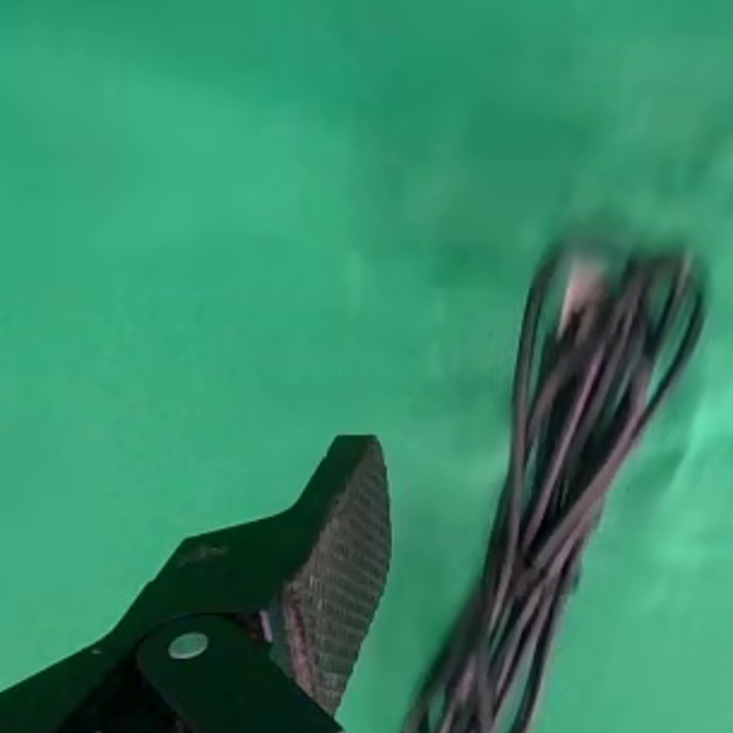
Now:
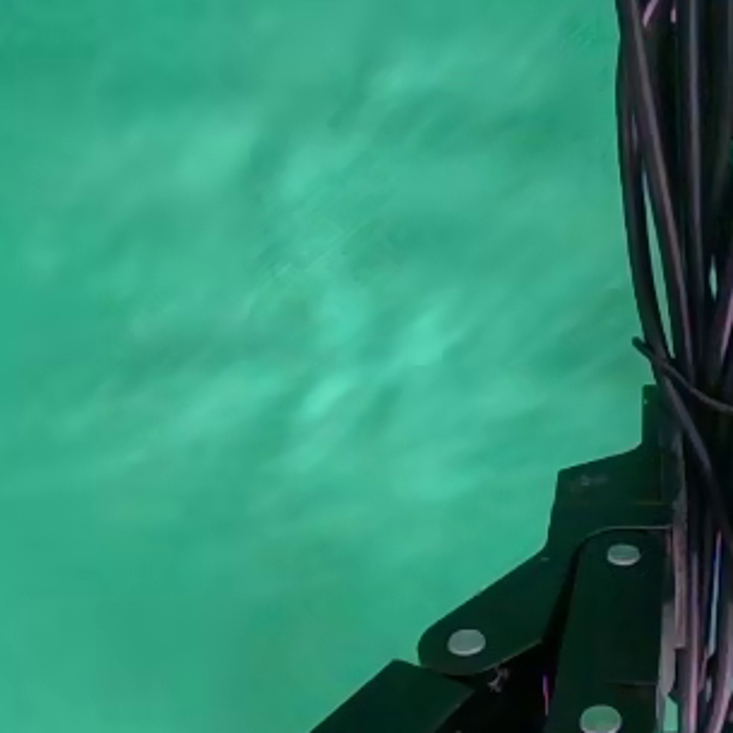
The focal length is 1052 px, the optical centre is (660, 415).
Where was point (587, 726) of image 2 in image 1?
on the gripper
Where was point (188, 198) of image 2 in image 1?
[500, 227]
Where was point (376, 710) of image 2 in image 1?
on the gripper
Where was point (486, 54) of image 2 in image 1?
out of view
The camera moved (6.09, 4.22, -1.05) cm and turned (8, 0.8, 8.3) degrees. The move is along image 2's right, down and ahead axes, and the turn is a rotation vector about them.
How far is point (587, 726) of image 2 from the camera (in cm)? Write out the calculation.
In image 1: it moves with the camera, so can't triangulate
Depth ≈ 8.8 cm
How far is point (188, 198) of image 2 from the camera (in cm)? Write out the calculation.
In image 1: (500, 227)
Lens distortion: small
With the camera's turn undone = (500, 227) rotated by (-8, -0.8, -8.3) degrees = (473, 401)
Disparity in x = 473 − 188 = 285 px
Pixels from centre = 473 − 660 = -187 px
Depth = (focal length × move right − pixels from centre × move ahead) ÷ disparity = (1052 × 6.09 − (-187) × (-1.05)) ÷ 285 = (6406.68 − 196.35) ÷ 285 = 6210.33 ÷ 285 = 21.8 cm
